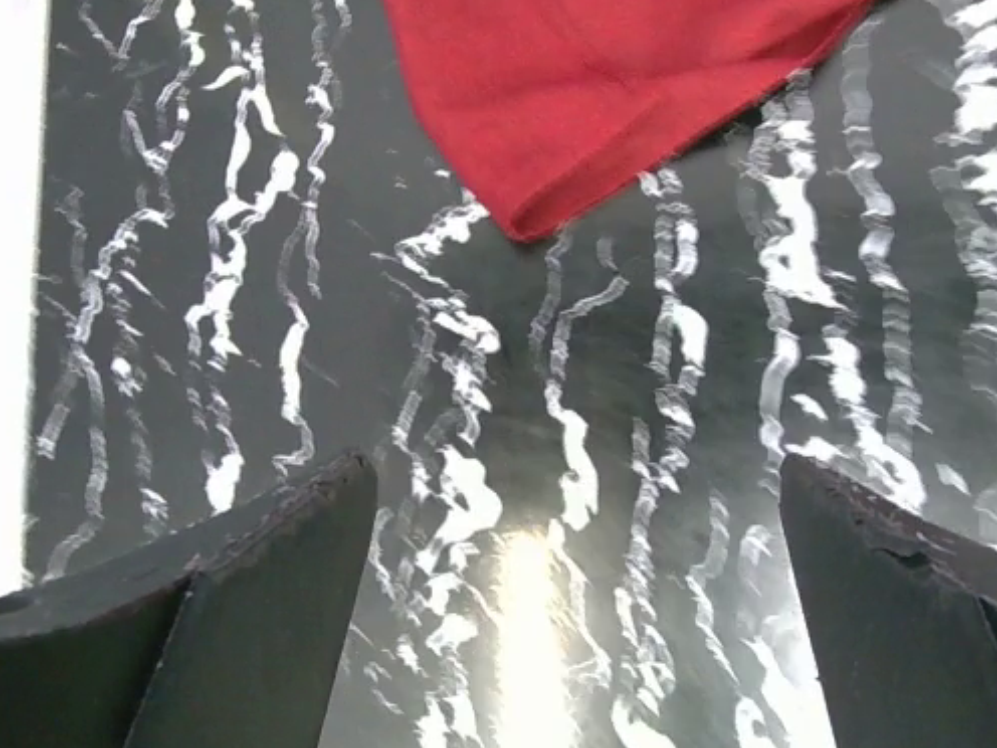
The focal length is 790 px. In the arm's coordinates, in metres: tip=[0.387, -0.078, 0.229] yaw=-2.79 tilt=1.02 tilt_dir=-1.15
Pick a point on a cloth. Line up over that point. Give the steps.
Cloth: at (587, 23)
Where the gripper would land: (633, 481)
Error right in the image ≈ -0.023 m
Error up in the image ≈ 0.226 m
Image right, in the arm's axes = (cos(yaw), sin(yaw)) = (cos(-2.79), sin(-2.79)) = (-0.939, -0.344)
Image up, in the arm's axes = (-sin(yaw), cos(yaw)) = (0.344, -0.939)
Move = error right × image right + error up × image up = -0.023 × (-0.939, -0.344) + 0.226 × (0.344, -0.939) = (0.099, -0.204) m
New position = tip + move = (0.387, -0.078) + (0.099, -0.204) = (0.486, -0.282) m
Length of the move = √(0.099² + (-0.204)²) = 0.227 m
Lined up before the move (within 0.02 m)? 0.227 ≥ 0.02, so no
